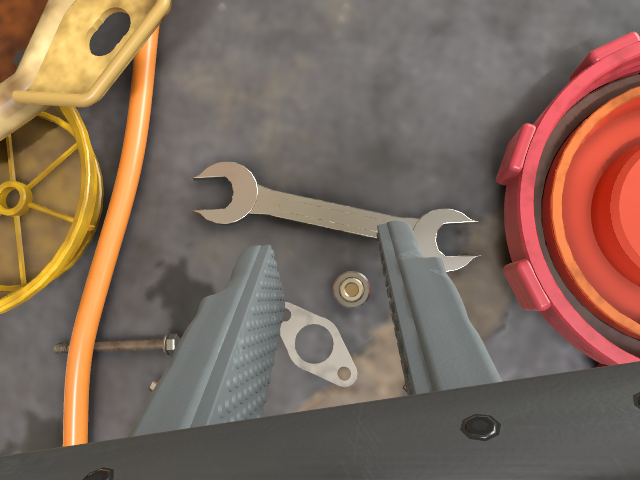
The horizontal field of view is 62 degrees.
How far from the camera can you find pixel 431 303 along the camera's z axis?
11.8 cm

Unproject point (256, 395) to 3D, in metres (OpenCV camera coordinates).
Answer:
(-0.016, 0.038, 0.130)

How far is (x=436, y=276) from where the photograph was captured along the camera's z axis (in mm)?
132

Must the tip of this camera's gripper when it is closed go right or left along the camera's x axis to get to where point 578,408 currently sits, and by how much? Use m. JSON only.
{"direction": "right", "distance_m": 0.028}

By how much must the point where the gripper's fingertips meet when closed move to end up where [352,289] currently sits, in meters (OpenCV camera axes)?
(0.015, 0.019, 0.108)

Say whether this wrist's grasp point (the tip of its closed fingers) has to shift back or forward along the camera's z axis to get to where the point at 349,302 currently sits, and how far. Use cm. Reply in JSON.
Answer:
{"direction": "forward", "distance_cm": 10.5}

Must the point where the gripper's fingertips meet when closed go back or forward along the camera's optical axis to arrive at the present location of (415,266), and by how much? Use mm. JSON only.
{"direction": "back", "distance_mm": 47}

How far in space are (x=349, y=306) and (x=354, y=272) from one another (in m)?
0.019

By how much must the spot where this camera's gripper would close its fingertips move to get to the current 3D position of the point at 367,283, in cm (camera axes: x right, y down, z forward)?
(2.3, 1.5, 10.5)

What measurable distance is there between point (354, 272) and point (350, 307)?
19mm

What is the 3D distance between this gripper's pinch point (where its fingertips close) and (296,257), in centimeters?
12.3

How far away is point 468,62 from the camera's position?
30.9cm

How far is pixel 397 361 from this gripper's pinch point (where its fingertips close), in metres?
0.129

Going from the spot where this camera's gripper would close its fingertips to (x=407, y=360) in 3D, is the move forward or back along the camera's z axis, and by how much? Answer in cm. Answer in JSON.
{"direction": "back", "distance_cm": 8.4}

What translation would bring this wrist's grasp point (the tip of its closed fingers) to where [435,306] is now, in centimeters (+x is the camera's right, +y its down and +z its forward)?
(2.2, 0.6, -6.9)

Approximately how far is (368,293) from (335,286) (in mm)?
19

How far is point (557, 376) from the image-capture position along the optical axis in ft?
0.233

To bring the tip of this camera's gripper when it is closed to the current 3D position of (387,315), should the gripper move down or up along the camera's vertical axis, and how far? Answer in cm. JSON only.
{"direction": "down", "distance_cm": 3.4}

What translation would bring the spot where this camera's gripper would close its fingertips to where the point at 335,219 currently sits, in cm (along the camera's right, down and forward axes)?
(0.5, -2.1, 11.5)

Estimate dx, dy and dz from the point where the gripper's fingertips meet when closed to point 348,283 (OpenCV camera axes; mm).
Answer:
(12, 15, 106)
